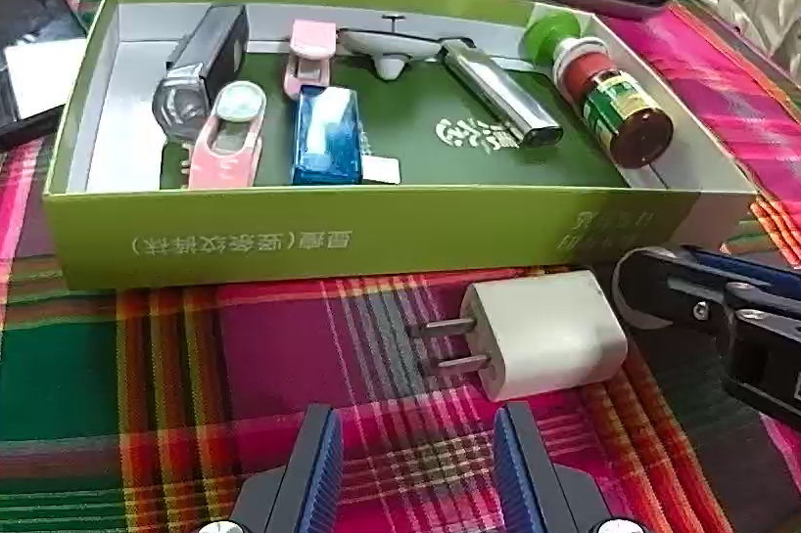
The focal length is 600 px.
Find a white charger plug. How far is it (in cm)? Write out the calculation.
Location: (537, 334)
Edges: (509, 279), (535, 396)
Size in pixels = √((535 - 509)² + (396 - 279)²) = 120 px
Real size ≈ 3.4 cm
Depth = focal length · real size / size in pixels = 600 · 3.4 / 120 = 17.0 cm
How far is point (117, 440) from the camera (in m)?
0.133
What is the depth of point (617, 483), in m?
0.152
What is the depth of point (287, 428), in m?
0.146
